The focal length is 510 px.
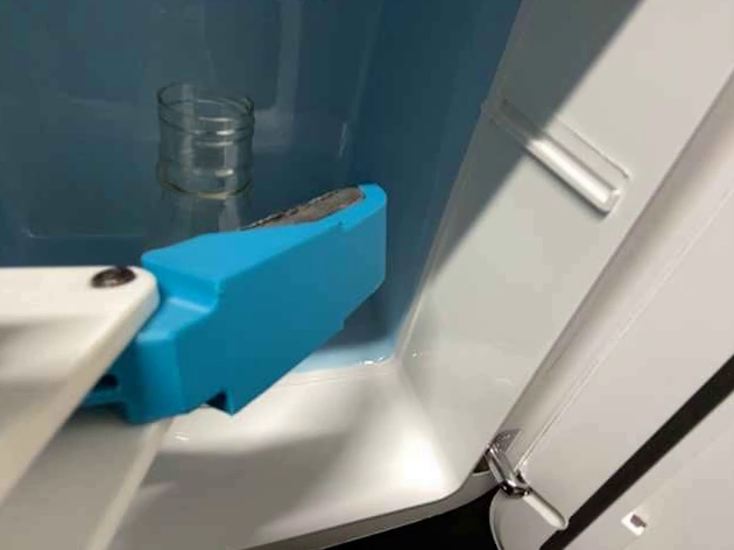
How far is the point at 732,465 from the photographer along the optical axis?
156mm

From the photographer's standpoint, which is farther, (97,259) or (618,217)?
(97,259)

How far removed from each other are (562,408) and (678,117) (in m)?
0.109

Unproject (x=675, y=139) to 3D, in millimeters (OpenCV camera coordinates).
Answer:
(78, -35, 131)

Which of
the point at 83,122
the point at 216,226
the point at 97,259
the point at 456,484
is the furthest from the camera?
the point at 97,259

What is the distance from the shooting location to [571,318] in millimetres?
169

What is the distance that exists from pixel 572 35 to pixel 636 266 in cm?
7.4

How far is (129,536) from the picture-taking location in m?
0.198

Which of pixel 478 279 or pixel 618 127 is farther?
pixel 478 279

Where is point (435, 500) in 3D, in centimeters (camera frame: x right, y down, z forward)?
(3.1, 10.4, 23.5)

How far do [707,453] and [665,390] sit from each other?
0.076 feet

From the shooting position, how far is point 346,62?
0.289 m

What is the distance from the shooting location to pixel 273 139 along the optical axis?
0.307 metres

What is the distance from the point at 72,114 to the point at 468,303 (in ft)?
0.722

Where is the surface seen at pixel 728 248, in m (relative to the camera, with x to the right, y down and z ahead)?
(0.096, -0.007, 0.137)

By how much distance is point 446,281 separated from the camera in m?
0.233

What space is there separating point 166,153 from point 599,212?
150 mm

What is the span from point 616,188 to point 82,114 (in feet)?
0.829

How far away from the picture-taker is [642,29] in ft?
0.454

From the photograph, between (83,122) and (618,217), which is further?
(83,122)

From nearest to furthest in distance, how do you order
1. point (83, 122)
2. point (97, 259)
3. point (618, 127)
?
point (618, 127) < point (83, 122) < point (97, 259)

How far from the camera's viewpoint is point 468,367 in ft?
0.731

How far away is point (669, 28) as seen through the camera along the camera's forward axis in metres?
0.131
